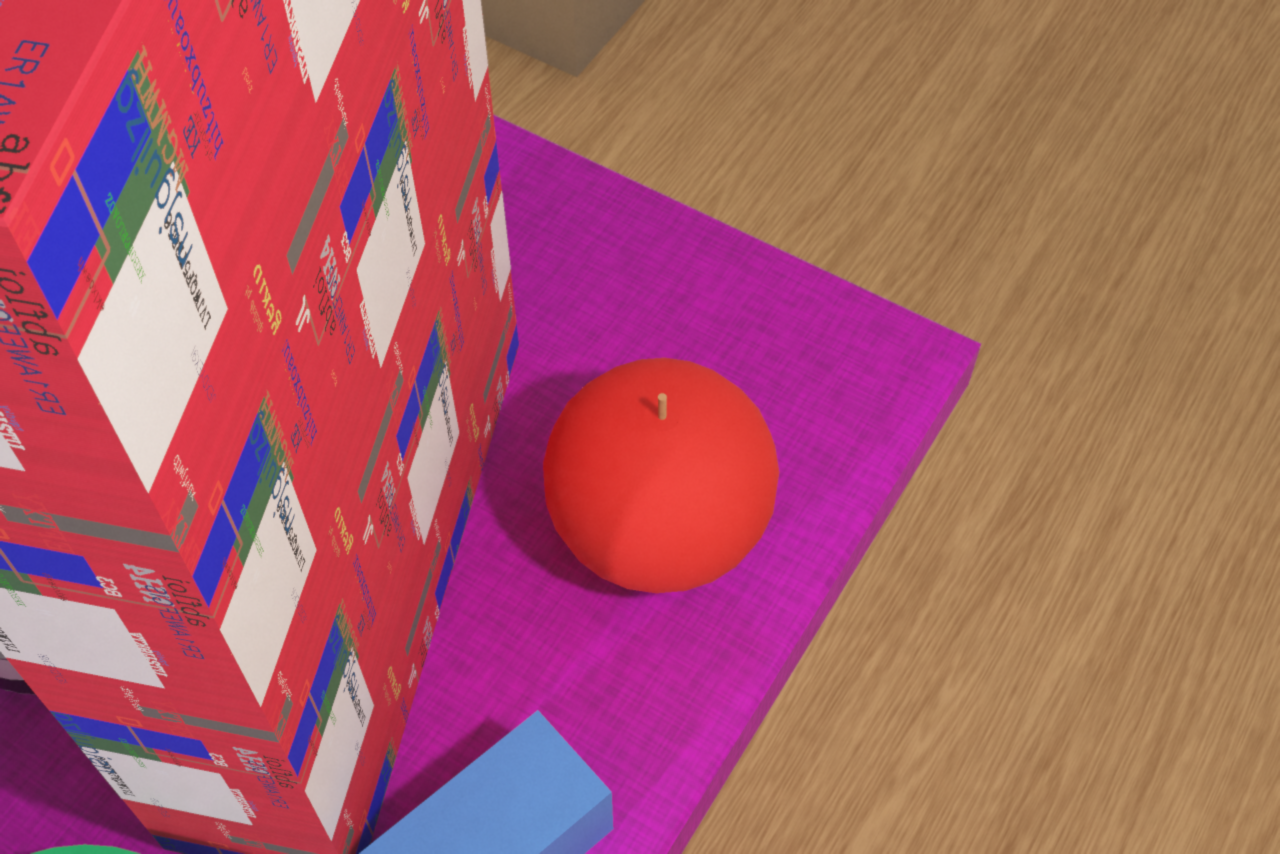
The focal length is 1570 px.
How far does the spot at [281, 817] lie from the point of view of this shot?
Approx. 40.6 cm
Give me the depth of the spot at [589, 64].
Approx. 186.4 cm
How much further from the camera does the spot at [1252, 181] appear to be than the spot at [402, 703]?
Approx. 129.5 cm
